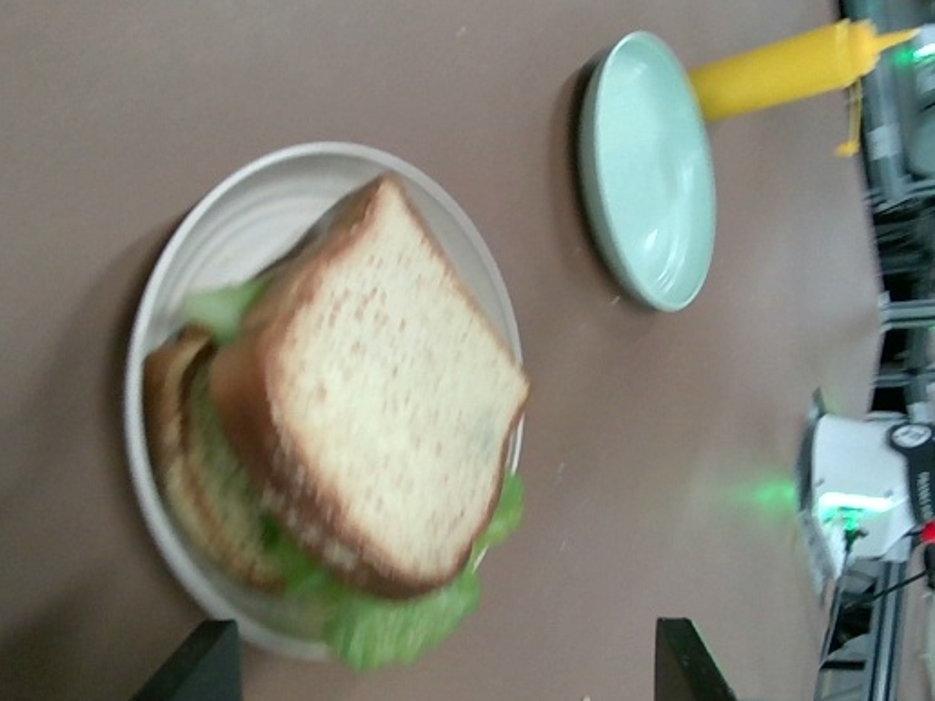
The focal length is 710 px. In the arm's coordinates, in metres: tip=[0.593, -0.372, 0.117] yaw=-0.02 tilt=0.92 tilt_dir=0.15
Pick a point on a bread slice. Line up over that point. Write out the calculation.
Bread slice: at (369, 391)
Spot straight below the gripper: (202, 570)
Offset right in the image ≈ 0.034 m
Offset up in the image ≈ 0.058 m
Image right, in the arm's axes = (cos(yaw), sin(yaw)) = (cos(-0.02), sin(-0.02)) = (1.000, -0.020)
Image up, in the arm's axes = (-sin(yaw), cos(yaw)) = (0.020, 1.000)
Move = offset right · image right + offset up · image up = 0.034 · (1.000, -0.020) + 0.058 · (0.020, 1.000) = (0.035, 0.057) m
Goal = tip + move = (0.593, -0.372) + (0.035, 0.057) = (0.628, -0.315) m
Distance to move = √(0.035² + 0.057²) = 0.067 m
Lined up before the move (within 0.02 m)? 0.067 ≥ 0.02, so no
